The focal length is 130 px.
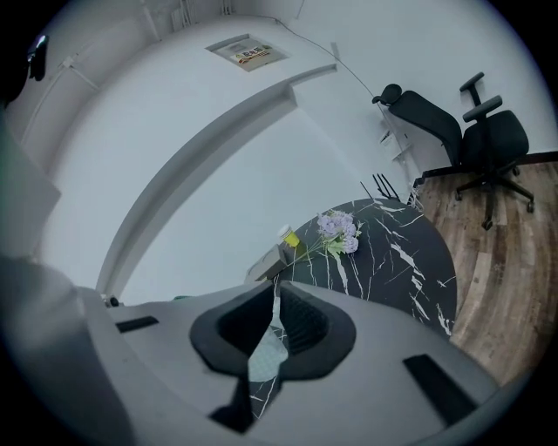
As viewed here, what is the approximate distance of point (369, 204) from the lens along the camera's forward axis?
42.9 cm

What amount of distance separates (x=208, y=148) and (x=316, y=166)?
71.1 cm

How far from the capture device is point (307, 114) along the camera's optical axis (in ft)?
2.727

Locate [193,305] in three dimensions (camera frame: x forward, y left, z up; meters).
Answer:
(0.055, 0.045, -0.046)

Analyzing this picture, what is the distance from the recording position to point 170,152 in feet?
1.691

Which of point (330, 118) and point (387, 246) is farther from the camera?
point (330, 118)

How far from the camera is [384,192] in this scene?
2.745 ft

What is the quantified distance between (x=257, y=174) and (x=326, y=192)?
0.484 m

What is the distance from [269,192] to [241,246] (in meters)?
0.373

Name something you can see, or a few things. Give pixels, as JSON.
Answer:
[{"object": "pouch", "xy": [266, 354]}]

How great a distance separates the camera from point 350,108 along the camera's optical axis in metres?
0.816

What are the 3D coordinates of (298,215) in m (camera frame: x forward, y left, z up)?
(0.839, -0.124, 0.016)

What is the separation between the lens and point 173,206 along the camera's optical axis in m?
0.662

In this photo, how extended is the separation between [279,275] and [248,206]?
42.8 centimetres

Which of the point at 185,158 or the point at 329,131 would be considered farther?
the point at 329,131

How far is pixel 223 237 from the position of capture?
2.400 feet

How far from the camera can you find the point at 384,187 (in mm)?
794
